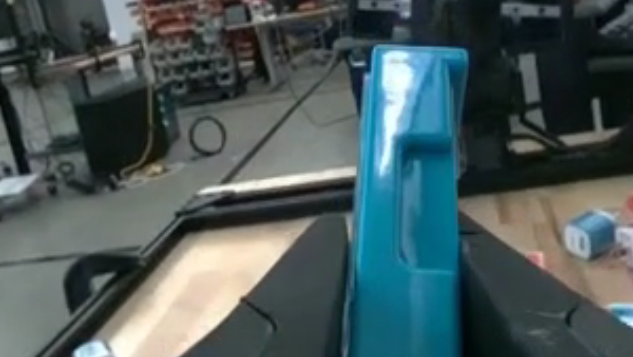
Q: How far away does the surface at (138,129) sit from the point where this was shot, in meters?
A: 4.26 meters
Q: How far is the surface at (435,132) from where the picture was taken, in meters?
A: 0.09 meters
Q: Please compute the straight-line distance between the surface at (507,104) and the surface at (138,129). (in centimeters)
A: 378 centimeters
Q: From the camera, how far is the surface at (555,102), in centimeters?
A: 105 centimeters
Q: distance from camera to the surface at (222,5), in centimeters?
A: 493 centimeters
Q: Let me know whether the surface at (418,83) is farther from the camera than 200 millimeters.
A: nope
